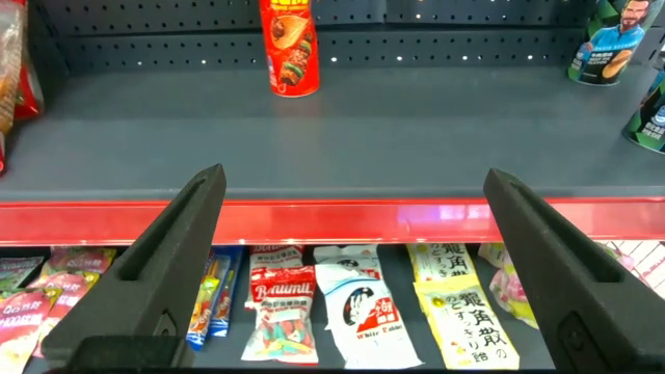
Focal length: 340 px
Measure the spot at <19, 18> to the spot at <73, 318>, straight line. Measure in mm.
About 501mm.
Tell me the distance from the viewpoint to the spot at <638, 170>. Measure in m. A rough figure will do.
Around 0.33m.
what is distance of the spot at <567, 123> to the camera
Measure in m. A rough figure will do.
The camera is 0.40m from the spot at <567, 123>.
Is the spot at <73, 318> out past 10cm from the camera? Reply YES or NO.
NO
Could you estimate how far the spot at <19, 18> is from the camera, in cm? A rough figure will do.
It's about 40cm away.
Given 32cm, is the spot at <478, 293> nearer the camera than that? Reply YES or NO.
NO
